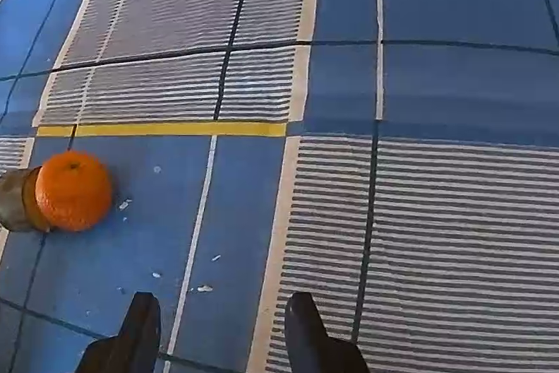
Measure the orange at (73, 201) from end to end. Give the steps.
Real size ≈ 3.9 cm
Opposite edges: (73, 150), (73, 230)
Size in pixels = 230 - 150 = 80 px
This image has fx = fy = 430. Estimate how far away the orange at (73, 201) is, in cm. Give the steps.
Distance = focal length × real size / size in pixels = 430 × 3.9 / 80 = 21.0 cm
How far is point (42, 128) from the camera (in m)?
0.261
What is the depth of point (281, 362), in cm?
15.8
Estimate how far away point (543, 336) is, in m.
0.121
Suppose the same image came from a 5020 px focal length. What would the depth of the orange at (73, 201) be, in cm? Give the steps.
Distance = focal length × real size / size in pixels = 5020 × 3.9 / 80 = 244.7 cm
